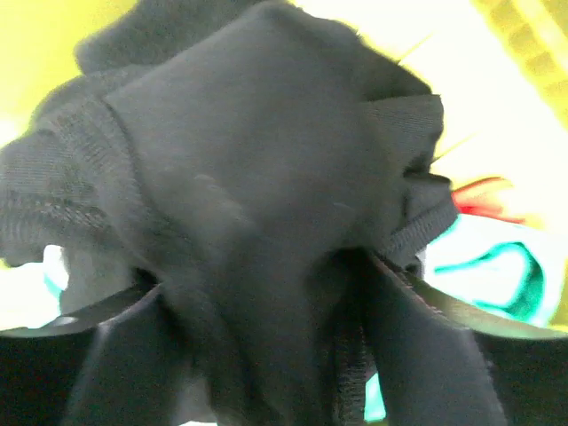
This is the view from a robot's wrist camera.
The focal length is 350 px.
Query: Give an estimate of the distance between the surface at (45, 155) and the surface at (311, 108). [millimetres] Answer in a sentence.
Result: The real-world distance between the surface at (45, 155) and the surface at (311, 108) is approximately 88 mm.
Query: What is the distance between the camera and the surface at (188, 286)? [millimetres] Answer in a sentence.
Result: In this image, the depth of the surface at (188, 286) is roughly 103 mm.
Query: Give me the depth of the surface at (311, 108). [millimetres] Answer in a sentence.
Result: The surface at (311, 108) is at a depth of 115 mm.
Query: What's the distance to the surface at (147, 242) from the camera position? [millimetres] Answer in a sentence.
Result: The camera is separated from the surface at (147, 242) by 100 mm.
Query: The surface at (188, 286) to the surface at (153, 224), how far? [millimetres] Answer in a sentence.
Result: The surface at (188, 286) and the surface at (153, 224) are 21 mm apart.
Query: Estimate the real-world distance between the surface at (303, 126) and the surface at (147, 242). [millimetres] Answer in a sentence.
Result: The actual distance between the surface at (303, 126) and the surface at (147, 242) is close to 60 mm.
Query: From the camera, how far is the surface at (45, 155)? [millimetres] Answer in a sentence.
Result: Measured from the camera, the surface at (45, 155) is 112 mm away.
